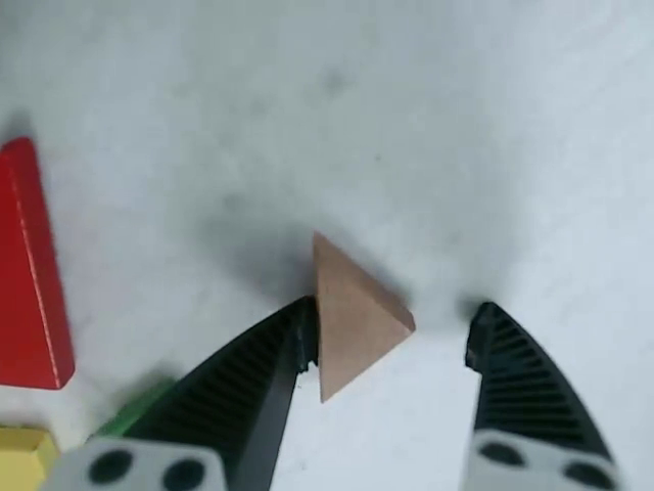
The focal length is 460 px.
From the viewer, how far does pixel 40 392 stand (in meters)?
0.14

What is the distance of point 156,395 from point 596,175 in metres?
0.13

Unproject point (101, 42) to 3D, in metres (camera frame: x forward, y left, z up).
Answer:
(0.099, 0.051, 0.044)

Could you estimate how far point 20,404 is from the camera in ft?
0.48

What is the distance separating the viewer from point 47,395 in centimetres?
14.3

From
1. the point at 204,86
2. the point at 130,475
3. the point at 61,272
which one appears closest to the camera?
the point at 130,475

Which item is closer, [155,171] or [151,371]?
[155,171]

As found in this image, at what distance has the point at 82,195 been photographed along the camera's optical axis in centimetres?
11.5

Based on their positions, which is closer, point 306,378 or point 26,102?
point 26,102

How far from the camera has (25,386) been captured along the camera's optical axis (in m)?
0.13

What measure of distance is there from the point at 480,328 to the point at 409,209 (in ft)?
0.11

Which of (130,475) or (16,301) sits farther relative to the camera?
(16,301)

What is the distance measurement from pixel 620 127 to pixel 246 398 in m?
0.10

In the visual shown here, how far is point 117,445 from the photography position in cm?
7.4

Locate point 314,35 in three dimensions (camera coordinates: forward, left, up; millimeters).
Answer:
(98, 5, 45)

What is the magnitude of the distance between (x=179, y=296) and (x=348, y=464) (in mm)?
80

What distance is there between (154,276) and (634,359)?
0.448ft

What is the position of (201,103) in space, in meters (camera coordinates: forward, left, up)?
(0.104, 0.031, 0.032)

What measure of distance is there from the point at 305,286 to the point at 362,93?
0.05m

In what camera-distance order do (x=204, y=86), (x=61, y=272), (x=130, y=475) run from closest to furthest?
1. (x=130, y=475)
2. (x=204, y=86)
3. (x=61, y=272)

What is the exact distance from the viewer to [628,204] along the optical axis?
11.3 cm

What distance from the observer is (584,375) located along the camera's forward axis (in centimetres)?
13.5

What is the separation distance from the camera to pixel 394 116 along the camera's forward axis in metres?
0.10
